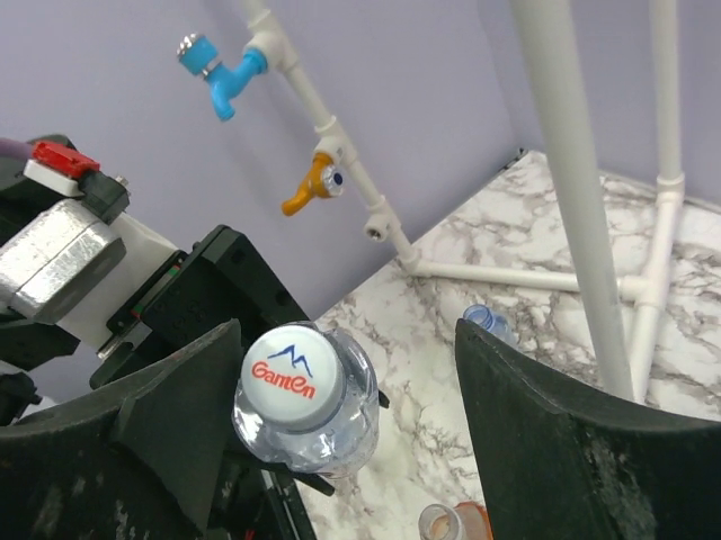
Should the end effector go left or right so it's aligned with the white pipes seen at (563, 169)?
Right

How far does the hand have to reach forward to get level with the white pipes seen at (563, 169)?
Approx. 12.2 centimetres

